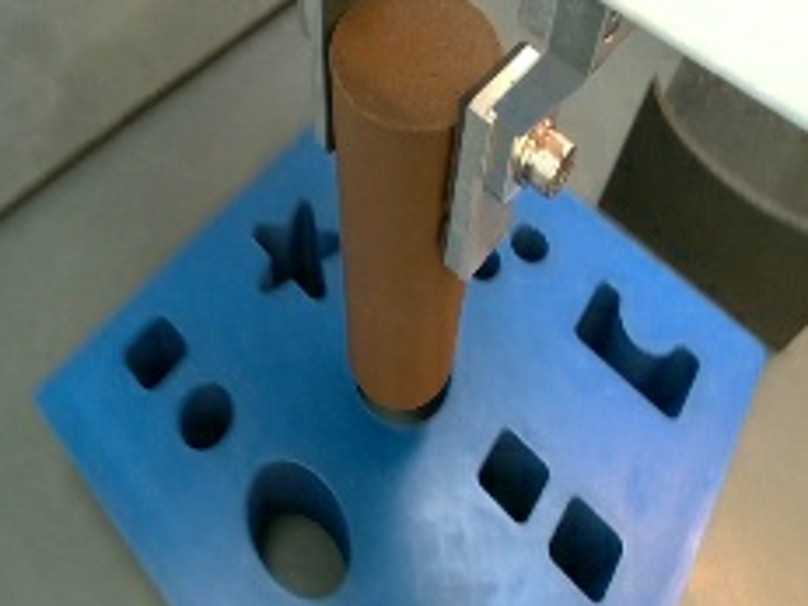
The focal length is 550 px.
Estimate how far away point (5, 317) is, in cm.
29.4
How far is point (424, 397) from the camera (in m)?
0.196
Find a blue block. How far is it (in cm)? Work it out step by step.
Location: (536, 537)
Opposite edges: (86, 344), (691, 563)
Size in the image = sqrt((691 - 86)^2 + (563 - 344)^2) = 643 px
True size: about 25.1 cm
Depth = focal length * true size / size in the image = 550 * 25.1 / 643 = 21.5 cm
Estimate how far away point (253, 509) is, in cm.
21.9
